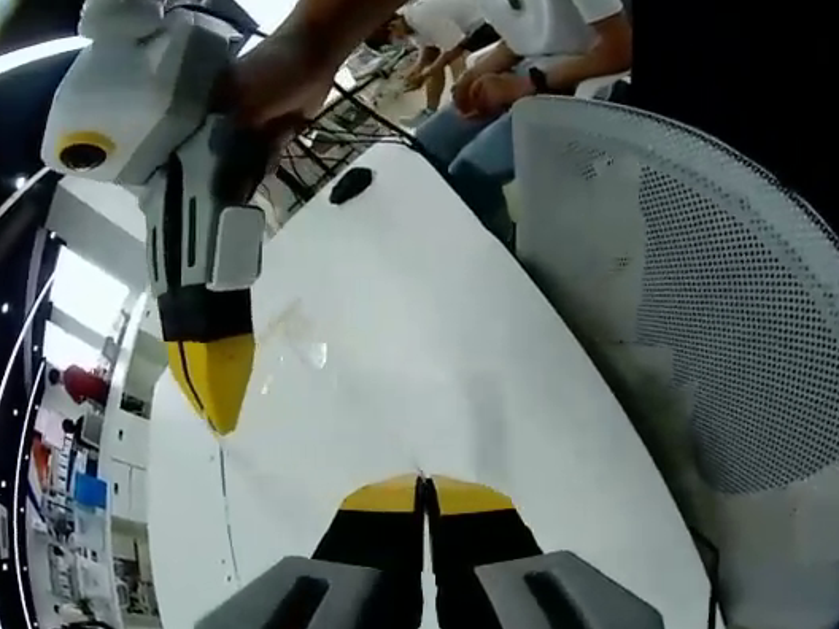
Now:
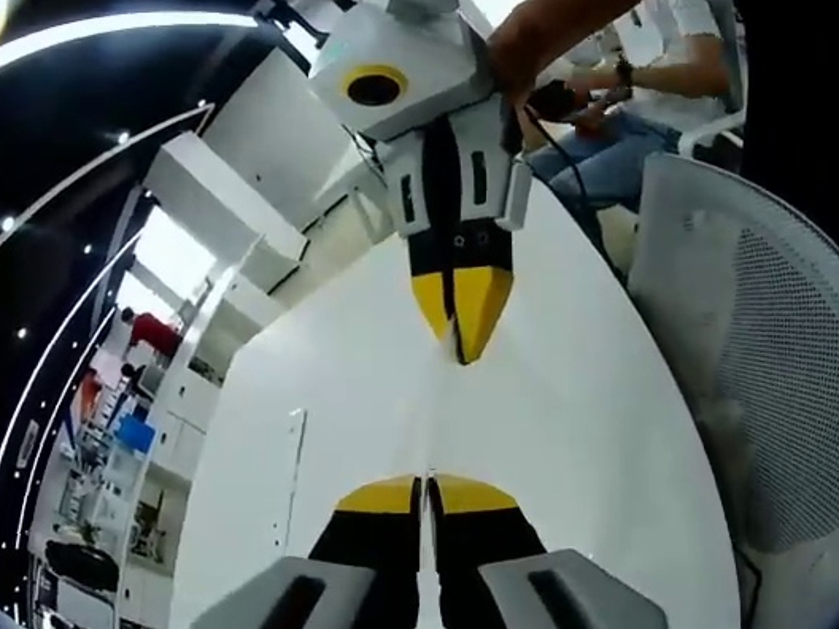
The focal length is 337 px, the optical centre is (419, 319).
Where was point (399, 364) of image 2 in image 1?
[293, 374]
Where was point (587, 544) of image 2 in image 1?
hidden
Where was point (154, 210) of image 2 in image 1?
[62, 250]
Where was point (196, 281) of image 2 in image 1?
[113, 316]
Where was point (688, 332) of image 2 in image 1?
[593, 294]
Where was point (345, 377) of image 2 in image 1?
[248, 396]
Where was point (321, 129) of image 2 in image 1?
hidden
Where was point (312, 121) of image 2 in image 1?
hidden
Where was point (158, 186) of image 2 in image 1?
[60, 225]
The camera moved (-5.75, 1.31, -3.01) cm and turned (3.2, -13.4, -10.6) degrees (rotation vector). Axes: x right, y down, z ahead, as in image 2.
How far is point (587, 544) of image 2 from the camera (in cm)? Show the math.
Match in image 1: hidden, so can't triangulate
Depth by eye ≈ 22.0 cm
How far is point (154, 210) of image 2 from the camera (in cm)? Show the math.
Match in image 1: (62, 250)
Lens distortion: too large to triangulate
Depth by eye ≈ 417.5 cm
